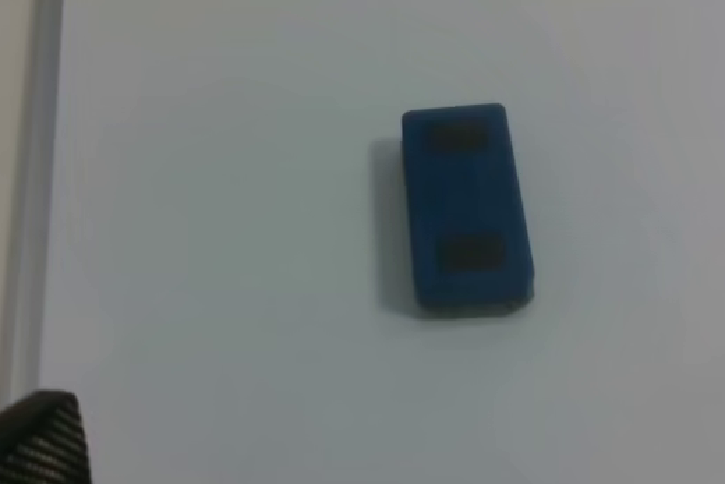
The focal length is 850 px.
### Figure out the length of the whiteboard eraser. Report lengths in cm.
approximately 10.9 cm

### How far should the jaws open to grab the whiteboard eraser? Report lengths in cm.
approximately 5.5 cm

